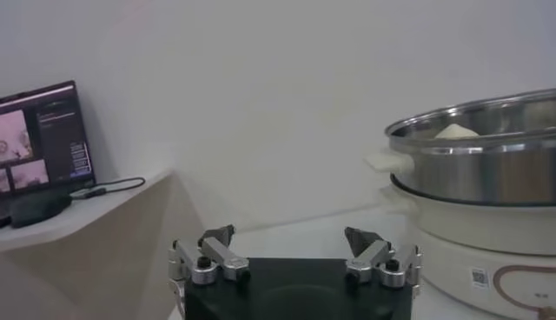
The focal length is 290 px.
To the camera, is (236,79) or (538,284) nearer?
(538,284)

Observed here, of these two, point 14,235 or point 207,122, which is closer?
point 14,235

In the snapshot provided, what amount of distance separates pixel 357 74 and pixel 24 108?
2.557 feet

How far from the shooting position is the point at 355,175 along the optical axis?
69.7cm

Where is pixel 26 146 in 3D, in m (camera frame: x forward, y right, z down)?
(0.672, -0.601, -0.035)

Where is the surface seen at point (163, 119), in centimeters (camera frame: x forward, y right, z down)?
(69.0, -28.0, -10.1)

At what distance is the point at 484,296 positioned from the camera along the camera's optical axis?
1.067ft

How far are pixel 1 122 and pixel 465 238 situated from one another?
0.953 m

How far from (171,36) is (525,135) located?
0.666 meters

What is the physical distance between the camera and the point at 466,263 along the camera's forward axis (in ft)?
1.085

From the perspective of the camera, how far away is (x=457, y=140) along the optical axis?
29.2cm

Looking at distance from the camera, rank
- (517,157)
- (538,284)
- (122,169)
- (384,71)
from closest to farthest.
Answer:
(517,157), (538,284), (384,71), (122,169)

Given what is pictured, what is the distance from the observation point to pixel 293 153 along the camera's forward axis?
0.694m

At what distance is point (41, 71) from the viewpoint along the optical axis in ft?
2.231

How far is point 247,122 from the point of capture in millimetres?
683

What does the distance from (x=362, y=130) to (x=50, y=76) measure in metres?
0.759

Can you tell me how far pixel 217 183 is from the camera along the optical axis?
0.717 meters

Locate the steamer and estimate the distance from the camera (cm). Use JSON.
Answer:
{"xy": [486, 148], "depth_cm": 27.7}
